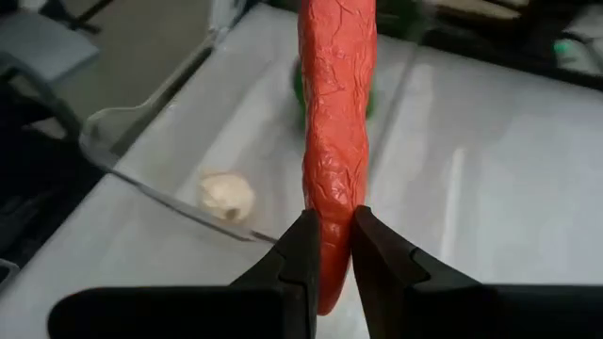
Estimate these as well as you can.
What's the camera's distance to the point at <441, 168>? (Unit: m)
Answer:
Maybe 0.291 m.
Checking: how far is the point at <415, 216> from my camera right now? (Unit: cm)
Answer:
That's 26.6 cm.
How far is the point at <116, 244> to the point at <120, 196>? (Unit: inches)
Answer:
Approximately 1.8 in.
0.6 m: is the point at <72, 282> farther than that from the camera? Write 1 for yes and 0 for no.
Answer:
0
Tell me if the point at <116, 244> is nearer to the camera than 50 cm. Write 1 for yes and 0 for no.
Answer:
1
